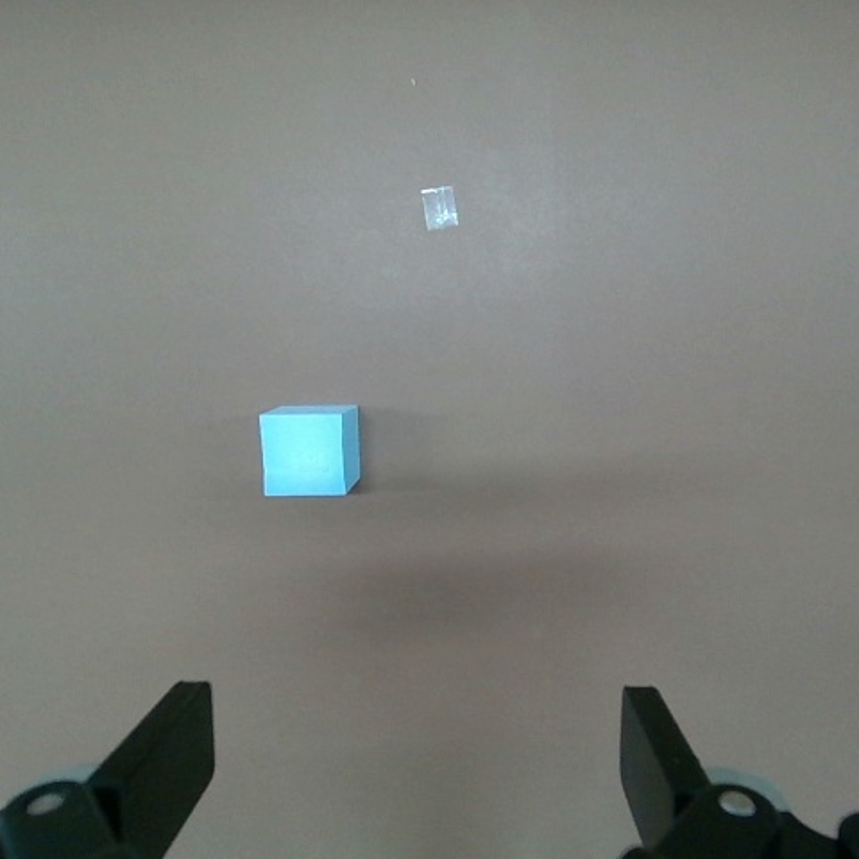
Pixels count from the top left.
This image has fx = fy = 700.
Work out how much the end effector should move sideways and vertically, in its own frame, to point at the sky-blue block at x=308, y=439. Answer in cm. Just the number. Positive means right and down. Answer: (-10.1, -3.1)
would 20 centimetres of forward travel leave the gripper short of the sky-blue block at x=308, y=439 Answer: Yes.
